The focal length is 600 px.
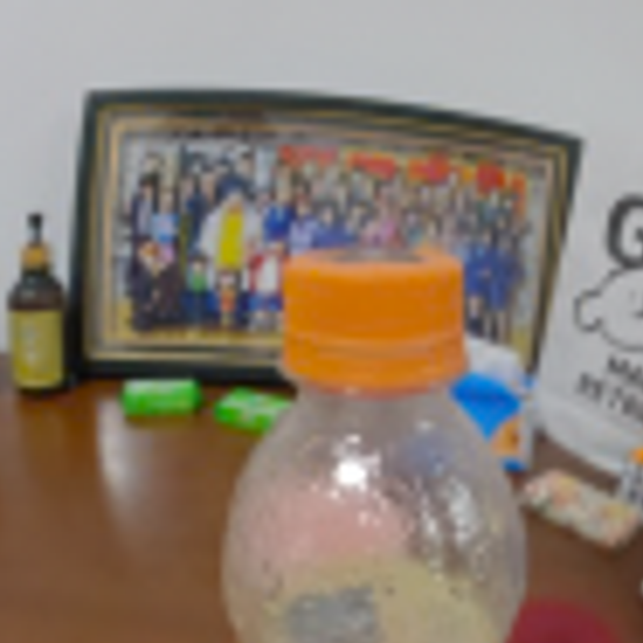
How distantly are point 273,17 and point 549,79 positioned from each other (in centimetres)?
37.7

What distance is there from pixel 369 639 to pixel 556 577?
40.5 centimetres

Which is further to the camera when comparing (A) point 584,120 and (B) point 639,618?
(A) point 584,120

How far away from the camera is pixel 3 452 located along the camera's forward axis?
53.2 cm

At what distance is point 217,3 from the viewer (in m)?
0.708

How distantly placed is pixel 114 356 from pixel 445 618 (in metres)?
0.693

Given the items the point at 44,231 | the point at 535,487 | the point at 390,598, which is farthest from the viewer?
the point at 44,231

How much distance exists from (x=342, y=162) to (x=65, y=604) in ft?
1.861

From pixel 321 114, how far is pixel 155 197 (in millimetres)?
220

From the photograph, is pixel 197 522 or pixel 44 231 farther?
pixel 44 231

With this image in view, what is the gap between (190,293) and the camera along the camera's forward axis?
724mm

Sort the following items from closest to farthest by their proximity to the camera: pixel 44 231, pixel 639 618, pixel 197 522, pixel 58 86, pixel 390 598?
1. pixel 390 598
2. pixel 639 618
3. pixel 197 522
4. pixel 58 86
5. pixel 44 231

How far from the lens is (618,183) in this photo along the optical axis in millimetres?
568

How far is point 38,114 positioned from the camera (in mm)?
728

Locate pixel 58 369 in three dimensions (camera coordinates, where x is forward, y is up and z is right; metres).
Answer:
(0.657, -0.046, -0.307)

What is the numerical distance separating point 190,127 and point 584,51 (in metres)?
0.539

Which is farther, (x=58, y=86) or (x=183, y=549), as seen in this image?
(x=58, y=86)

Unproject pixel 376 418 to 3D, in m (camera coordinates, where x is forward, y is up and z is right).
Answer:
(0.085, -0.014, 0.008)

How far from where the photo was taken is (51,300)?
24.90 inches

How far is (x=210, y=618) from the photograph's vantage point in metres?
0.347

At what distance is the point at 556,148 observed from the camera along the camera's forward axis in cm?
71.7

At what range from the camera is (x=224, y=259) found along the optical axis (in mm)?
721

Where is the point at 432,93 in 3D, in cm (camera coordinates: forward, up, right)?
(74.9, 30.6, 13.8)
